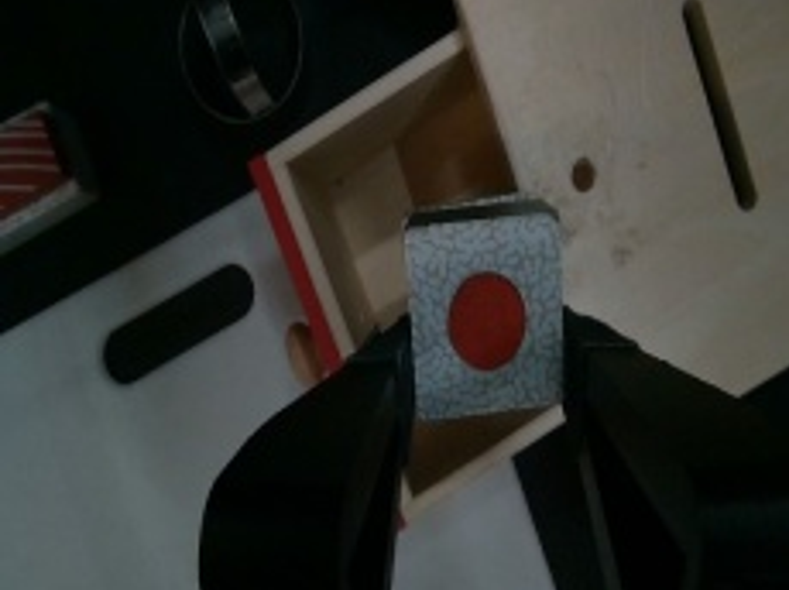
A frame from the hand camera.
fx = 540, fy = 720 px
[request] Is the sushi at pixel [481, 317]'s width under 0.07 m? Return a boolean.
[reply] true
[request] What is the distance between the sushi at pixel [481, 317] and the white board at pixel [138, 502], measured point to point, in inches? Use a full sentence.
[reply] The distance of the sushi at pixel [481, 317] from the white board at pixel [138, 502] is about 9.6 in.
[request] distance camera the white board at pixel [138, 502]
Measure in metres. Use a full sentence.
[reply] The distance from the camera to the white board at pixel [138, 502] is 0.282 m.
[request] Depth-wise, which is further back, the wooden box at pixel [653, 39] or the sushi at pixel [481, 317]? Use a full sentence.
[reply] Ranking the wooden box at pixel [653, 39] and the sushi at pixel [481, 317] by depth, the farther comes out as the wooden box.
